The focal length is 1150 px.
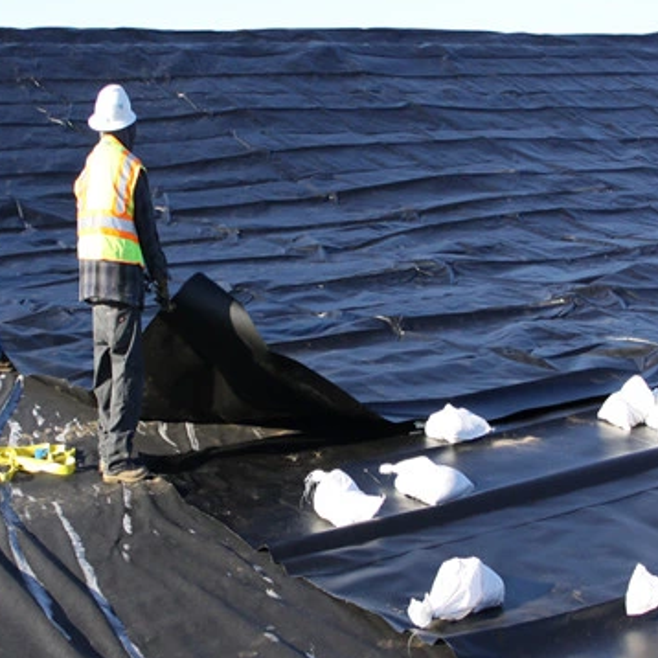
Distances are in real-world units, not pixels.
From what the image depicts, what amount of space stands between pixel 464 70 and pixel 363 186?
4327 mm

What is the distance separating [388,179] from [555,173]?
1.82 metres

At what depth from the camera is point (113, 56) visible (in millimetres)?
12016

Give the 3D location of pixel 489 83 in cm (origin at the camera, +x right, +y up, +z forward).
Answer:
(190, 290, 1366)

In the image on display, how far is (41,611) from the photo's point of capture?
3.27m

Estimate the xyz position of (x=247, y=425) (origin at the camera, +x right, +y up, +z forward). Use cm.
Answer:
(-34, -40, 478)

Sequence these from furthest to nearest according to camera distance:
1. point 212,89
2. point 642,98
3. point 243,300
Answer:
1. point 642,98
2. point 212,89
3. point 243,300

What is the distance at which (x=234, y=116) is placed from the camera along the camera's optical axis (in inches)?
442

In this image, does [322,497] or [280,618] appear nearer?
[280,618]

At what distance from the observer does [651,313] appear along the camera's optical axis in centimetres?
702

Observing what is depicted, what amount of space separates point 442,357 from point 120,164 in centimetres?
227

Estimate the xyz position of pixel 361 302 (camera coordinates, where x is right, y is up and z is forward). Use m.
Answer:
(0.19, 0.16, 7.04)

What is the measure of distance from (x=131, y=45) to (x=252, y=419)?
862 centimetres

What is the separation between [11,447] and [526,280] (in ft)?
13.5

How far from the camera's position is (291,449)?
4661mm

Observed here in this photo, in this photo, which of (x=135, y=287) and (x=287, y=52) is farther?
(x=287, y=52)

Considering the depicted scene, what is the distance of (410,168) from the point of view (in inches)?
428

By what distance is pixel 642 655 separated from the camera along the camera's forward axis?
3.08 metres

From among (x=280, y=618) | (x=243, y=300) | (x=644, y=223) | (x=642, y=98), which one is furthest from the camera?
(x=642, y=98)

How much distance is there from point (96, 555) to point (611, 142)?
10.1m

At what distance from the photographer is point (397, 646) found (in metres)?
3.11

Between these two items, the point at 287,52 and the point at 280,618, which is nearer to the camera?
the point at 280,618

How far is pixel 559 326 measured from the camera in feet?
21.6
